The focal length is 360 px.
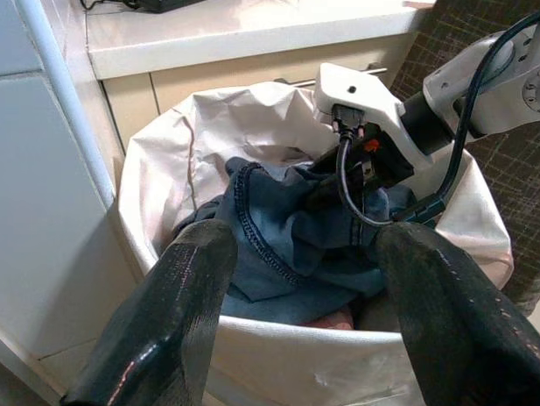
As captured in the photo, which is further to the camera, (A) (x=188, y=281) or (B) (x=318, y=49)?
(B) (x=318, y=49)

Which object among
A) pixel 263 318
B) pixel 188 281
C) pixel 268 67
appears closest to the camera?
pixel 188 281

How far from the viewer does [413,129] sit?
260mm

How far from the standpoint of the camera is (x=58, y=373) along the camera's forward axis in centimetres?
42.6

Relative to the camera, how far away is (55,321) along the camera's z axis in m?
0.365

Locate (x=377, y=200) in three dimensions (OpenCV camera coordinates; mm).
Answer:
(96, -2, 314)

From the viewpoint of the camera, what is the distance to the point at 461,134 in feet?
0.761

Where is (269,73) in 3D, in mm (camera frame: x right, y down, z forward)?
(-1, -205, 563)

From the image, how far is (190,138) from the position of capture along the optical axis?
440 mm

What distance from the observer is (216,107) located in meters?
0.462

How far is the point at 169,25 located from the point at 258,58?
0.136 meters

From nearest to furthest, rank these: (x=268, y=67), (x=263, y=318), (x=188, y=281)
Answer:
(x=188, y=281) → (x=263, y=318) → (x=268, y=67)

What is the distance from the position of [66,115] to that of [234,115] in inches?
10.13

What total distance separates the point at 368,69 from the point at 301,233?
450 millimetres

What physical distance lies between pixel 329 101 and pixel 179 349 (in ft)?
0.697

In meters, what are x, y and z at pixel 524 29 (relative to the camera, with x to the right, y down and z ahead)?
(0.156, -0.106, 0.214)

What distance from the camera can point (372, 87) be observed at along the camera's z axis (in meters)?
0.262

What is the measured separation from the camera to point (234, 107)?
1.561 ft

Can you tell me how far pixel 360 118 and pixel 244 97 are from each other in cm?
25.2

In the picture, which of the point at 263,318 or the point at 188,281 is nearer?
the point at 188,281

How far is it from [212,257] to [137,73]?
1.494ft

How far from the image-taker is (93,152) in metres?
0.278
